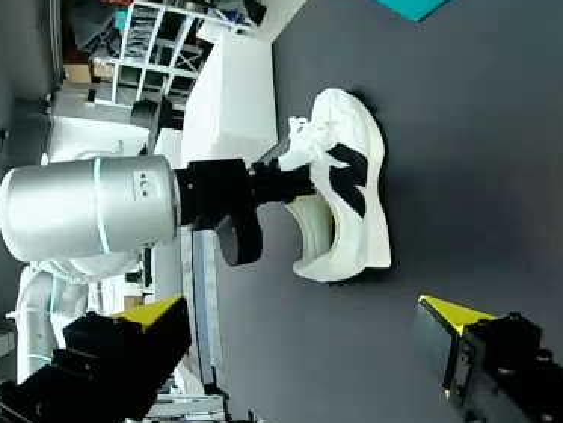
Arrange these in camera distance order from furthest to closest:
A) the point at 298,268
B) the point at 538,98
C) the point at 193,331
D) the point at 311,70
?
the point at 193,331 > the point at 311,70 > the point at 298,268 > the point at 538,98

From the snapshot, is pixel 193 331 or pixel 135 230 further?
pixel 193 331

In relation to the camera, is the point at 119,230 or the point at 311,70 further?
the point at 311,70

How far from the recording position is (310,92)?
1.940 ft

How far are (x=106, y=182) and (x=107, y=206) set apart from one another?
2.3 centimetres

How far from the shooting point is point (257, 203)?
358mm

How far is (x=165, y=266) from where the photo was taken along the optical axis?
6.815 ft

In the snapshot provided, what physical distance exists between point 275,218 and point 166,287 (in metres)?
1.605

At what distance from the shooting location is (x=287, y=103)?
668mm

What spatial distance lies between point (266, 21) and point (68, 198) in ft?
10.715

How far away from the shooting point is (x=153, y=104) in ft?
14.669

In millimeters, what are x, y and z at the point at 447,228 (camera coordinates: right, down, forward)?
(188, 23, 326)

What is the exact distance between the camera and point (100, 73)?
156.36 inches

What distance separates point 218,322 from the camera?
102.5 cm

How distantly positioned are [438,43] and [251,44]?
0.535 metres

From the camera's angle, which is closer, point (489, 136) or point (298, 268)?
point (489, 136)

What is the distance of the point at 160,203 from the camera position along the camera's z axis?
0.285 m

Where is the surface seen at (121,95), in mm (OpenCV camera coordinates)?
(-2656, -1823, 4477)

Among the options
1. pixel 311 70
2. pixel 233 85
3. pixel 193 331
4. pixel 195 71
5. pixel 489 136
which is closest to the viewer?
pixel 489 136

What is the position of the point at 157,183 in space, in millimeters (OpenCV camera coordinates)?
(-118, -25, 285)

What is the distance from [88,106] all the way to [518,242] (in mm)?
5602

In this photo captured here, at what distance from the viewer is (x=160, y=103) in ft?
11.906

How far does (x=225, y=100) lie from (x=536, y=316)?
65.9cm
